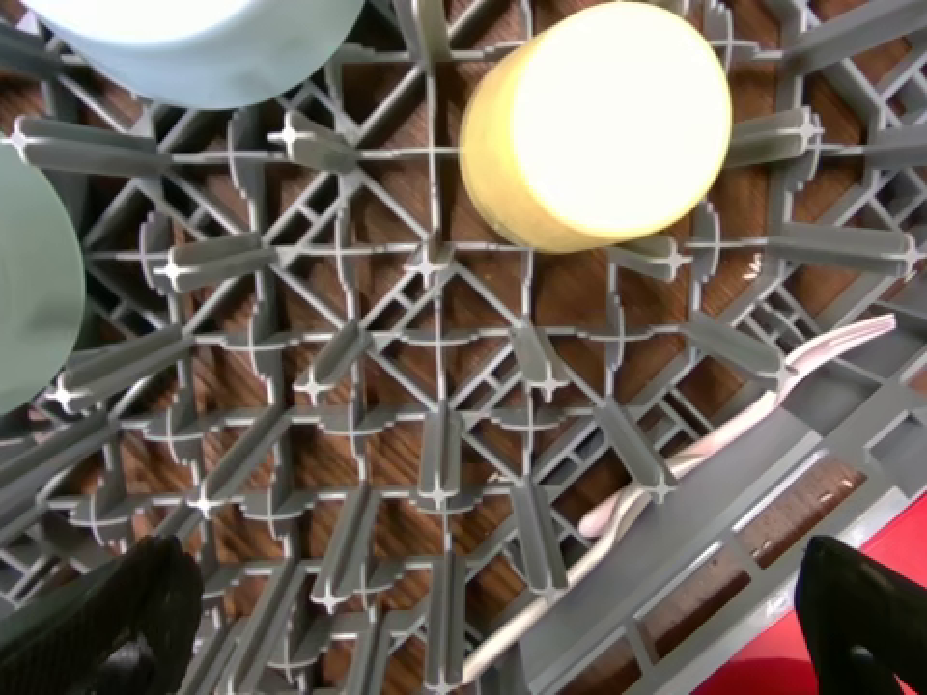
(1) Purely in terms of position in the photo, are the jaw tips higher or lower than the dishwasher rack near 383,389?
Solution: Lower.
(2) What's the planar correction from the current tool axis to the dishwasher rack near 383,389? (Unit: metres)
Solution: 0.050 to the left / 0.066 down
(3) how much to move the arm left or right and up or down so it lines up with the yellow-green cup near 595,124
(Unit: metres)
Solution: 0.025 to the right / 0.054 up
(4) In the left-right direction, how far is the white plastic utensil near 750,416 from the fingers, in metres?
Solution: 0.107 to the right
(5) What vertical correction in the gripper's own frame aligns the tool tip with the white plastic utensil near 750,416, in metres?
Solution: 0.070 down
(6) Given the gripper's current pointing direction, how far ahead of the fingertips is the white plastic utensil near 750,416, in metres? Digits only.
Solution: 0.155
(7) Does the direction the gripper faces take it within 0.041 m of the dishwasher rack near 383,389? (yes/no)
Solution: No.
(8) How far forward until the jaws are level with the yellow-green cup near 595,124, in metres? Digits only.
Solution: 0.094
